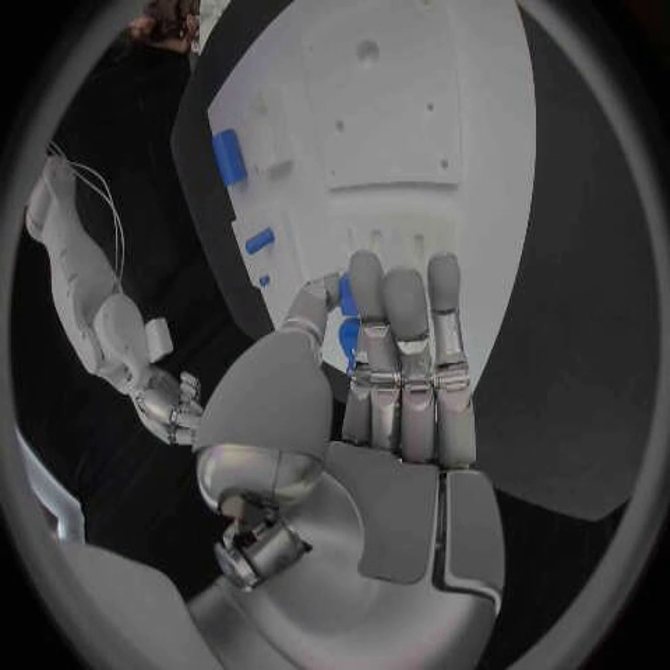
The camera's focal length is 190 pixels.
How far does the camera sit from the surface at (362, 175) (millimeters)? -> 127
how far behind the surface at (306, 152), depth-wise, is the surface at (215, 190) (millimeters)? -> 139
If I'm looking through this camera, how far away is the surface at (285, 126) (millimeters)? -> 136
